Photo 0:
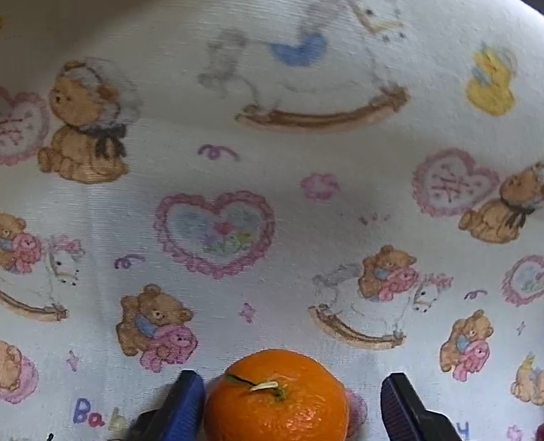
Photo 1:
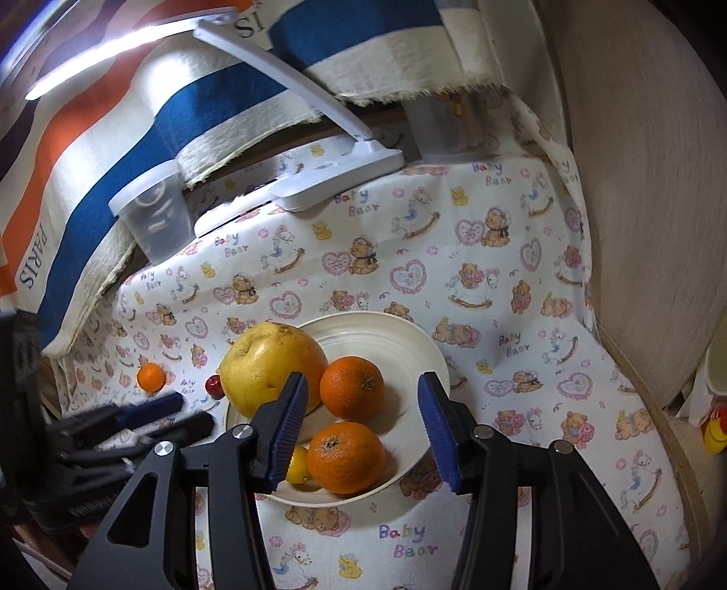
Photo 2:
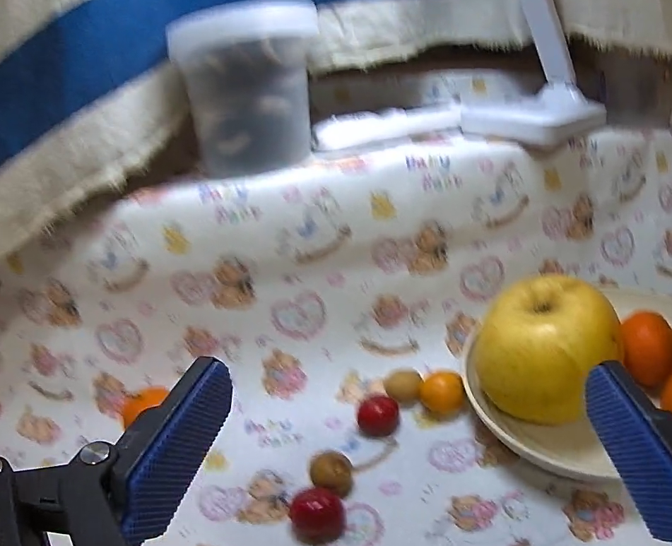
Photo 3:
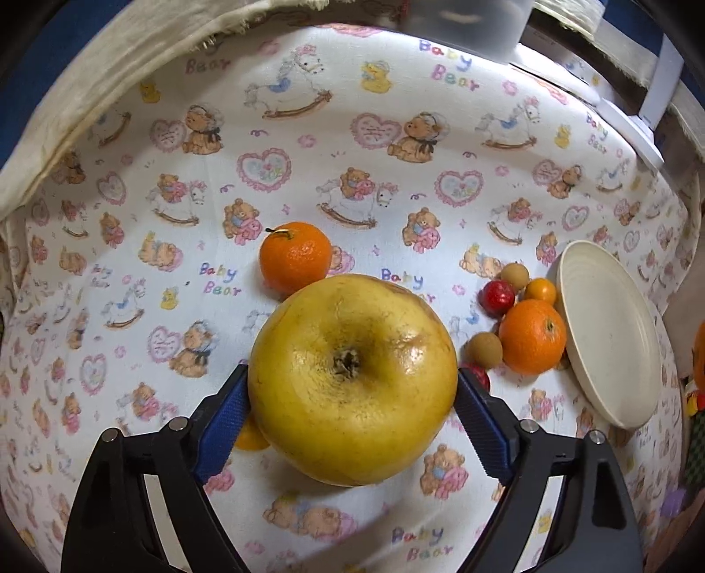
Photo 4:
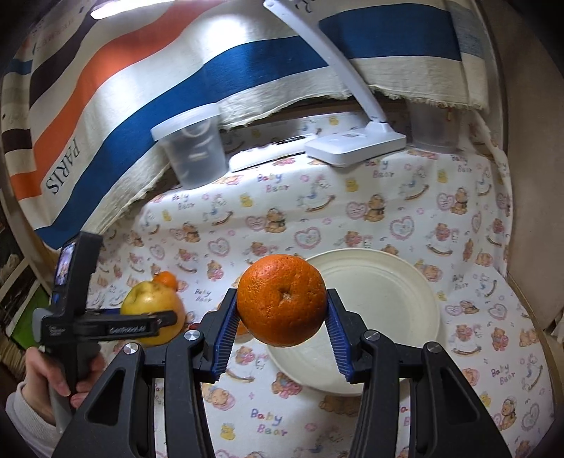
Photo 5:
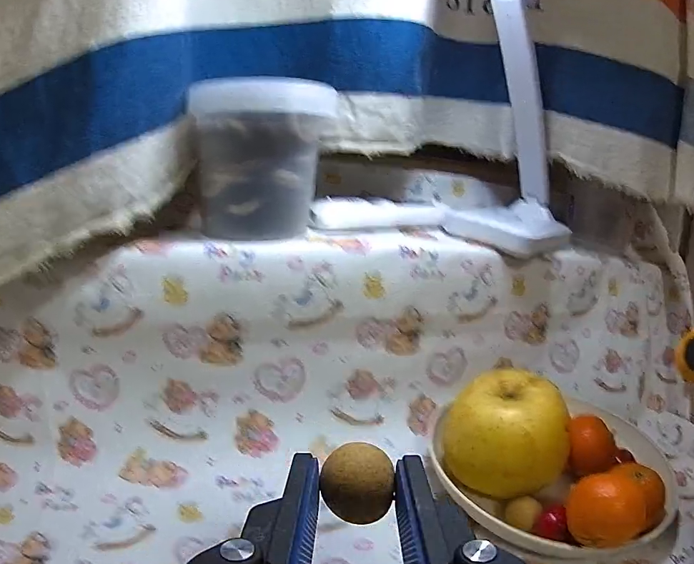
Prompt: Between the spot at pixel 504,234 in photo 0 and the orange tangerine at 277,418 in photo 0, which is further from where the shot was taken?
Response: The spot at pixel 504,234 in photo 0.

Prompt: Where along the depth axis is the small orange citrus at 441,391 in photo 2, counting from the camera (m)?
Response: 0.245 m.

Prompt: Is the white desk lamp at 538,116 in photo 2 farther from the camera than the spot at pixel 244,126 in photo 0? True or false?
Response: True.

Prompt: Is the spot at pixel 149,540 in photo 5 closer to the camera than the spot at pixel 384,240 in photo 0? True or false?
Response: False.

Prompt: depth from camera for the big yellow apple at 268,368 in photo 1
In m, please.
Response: 0.187 m.

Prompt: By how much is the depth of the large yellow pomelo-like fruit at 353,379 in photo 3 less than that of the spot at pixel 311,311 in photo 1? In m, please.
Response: 0.213 m.

